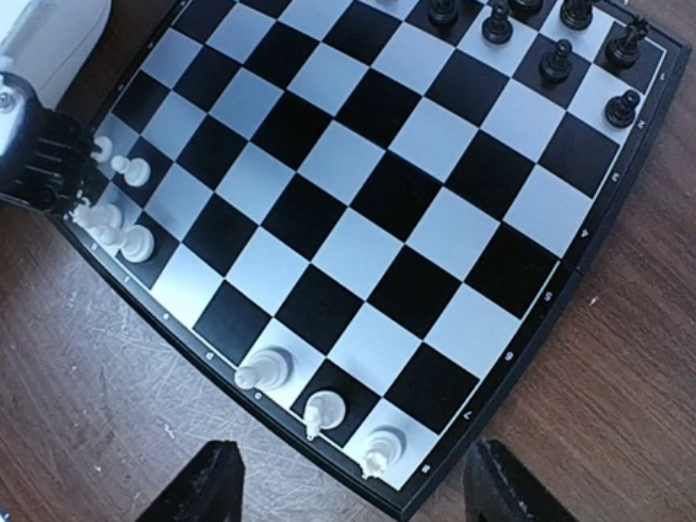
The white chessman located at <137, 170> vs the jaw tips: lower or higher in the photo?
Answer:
In the photo, the white chessman located at <137, 170> appears higher than the jaw tips.
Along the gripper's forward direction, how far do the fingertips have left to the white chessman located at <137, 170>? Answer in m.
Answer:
0.177m from the fingertips.
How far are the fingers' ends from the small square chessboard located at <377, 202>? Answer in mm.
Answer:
It measures 147mm.
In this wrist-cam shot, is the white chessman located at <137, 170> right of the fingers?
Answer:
no
